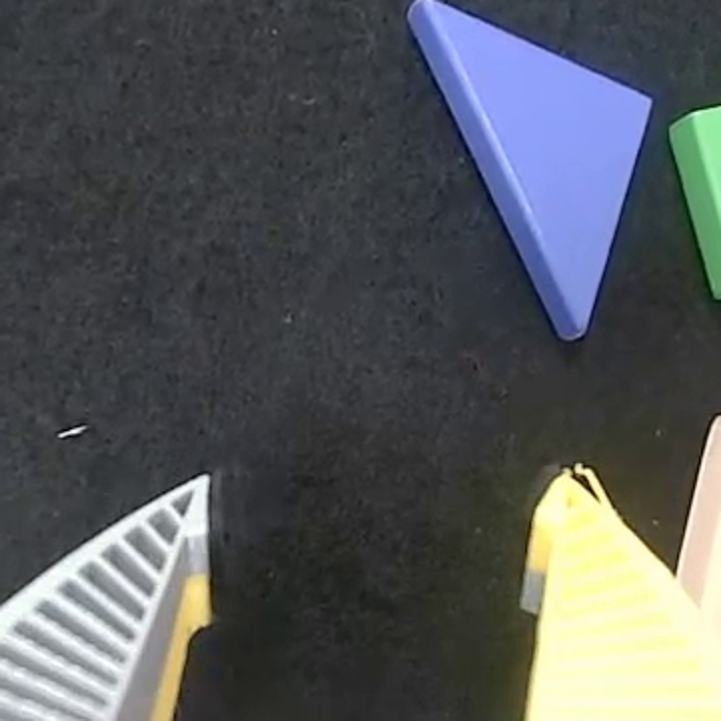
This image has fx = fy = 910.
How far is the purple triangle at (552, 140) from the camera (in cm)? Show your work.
True size: about 3.6 cm
Opposite edges: (479, 176), (648, 95)
Apparent size = sqrt((648 - 479)^2 + (176 - 95)^2) = 187 px
Depth = focal length * true size / apparent size = 910 * 3.6 / 187 = 17.5 cm
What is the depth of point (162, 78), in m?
0.157
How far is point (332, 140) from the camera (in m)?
0.161
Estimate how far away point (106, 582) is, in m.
0.109
